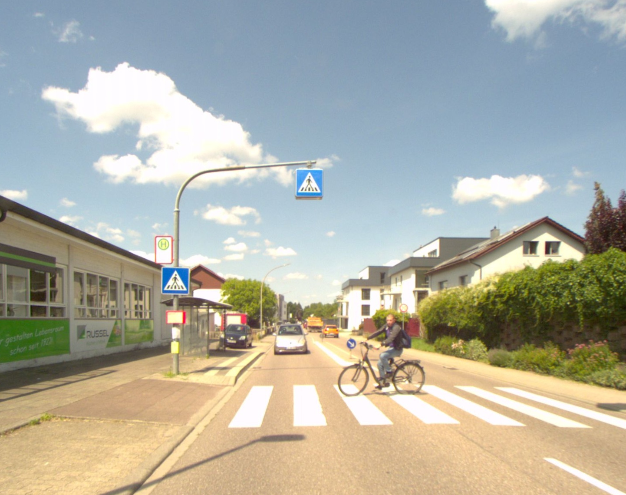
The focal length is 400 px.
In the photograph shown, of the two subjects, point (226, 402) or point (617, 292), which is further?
point (617, 292)

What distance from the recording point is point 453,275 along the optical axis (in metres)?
40.0

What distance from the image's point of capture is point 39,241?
12.5 m

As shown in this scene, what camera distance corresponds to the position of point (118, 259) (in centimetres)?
1679

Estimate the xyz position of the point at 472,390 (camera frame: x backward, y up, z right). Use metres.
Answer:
(-9.90, -3.68, 4.08)

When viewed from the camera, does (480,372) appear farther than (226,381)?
Yes

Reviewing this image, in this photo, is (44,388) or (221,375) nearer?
(44,388)

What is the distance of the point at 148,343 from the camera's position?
2090cm

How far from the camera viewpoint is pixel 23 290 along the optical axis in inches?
457

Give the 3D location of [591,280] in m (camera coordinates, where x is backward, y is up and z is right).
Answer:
(-11.89, -1.04, 7.90)

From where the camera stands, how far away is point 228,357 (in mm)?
17121

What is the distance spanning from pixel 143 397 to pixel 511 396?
332 inches

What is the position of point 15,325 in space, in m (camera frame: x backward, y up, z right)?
(-10.81, -2.24, -8.75)

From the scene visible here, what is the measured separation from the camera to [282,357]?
1873 centimetres

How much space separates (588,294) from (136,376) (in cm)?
1308

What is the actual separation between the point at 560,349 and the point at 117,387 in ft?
45.3

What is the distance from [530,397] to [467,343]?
9.87m

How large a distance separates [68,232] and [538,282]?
15.7 m

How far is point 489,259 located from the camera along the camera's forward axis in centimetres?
3500

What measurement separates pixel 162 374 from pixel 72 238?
5.80 meters

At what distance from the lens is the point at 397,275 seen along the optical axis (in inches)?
2654

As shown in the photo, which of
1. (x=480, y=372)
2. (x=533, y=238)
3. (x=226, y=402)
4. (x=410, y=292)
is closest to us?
(x=226, y=402)

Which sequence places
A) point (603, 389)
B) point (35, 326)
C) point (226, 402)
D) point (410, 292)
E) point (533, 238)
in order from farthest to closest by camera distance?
point (410, 292)
point (533, 238)
point (35, 326)
point (603, 389)
point (226, 402)
